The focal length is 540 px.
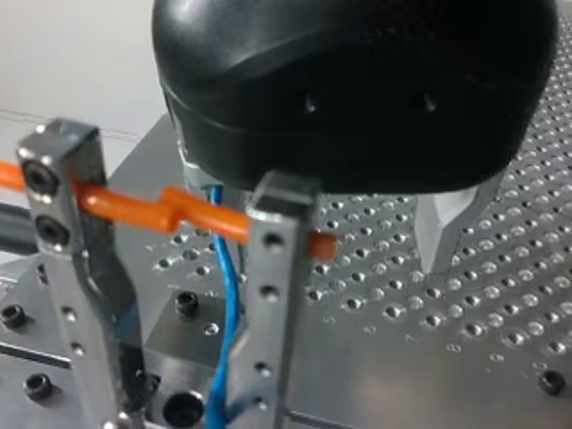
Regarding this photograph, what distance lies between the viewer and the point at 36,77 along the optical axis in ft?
5.06

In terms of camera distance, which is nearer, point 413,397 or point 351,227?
point 413,397

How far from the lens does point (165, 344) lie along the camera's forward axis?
0.788ft

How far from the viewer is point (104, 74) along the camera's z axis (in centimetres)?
149.1

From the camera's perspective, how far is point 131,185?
1.101 feet

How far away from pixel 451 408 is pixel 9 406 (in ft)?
0.60

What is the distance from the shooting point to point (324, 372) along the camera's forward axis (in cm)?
24.1

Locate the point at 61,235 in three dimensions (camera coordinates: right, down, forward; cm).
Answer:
(-2.5, 0.2, 6.1)

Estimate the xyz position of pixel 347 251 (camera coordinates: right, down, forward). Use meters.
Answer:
(0.035, 0.021, 0.306)

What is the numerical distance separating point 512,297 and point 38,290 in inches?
9.46

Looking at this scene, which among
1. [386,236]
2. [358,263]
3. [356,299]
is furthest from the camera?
[386,236]

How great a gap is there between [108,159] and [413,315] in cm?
138.0

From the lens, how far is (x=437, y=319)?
0.894ft

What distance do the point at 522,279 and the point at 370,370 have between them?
4.44 inches

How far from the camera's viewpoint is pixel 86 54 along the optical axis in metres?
1.47

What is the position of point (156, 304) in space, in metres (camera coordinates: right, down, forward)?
(-0.062, 0.044, 0.262)

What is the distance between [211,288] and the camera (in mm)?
274

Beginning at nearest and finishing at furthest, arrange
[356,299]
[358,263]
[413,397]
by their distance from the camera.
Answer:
1. [413,397]
2. [356,299]
3. [358,263]

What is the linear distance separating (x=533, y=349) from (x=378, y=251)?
0.305ft

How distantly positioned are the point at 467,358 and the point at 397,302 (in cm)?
4.3

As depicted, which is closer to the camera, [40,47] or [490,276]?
[490,276]

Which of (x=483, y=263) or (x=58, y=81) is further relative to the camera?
(x=58, y=81)

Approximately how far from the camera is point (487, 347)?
260 mm
